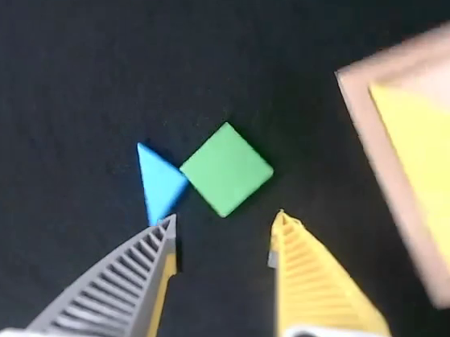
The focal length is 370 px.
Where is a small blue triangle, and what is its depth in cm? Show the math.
Location: (158, 183)
Opposite edges: (143, 184), (186, 177)
Apparent size = sqrt((186 - 143)^2 + (184 - 177)^2) = 44 px
True size ≈ 2.4 cm
Depth = focal length * true size / apparent size = 370 * 2.4 / 44 = 20.2 cm
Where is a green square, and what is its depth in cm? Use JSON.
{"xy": [226, 169], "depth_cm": 18.7}
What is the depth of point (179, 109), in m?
0.203
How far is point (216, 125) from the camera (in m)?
0.198
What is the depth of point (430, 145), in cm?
17.3
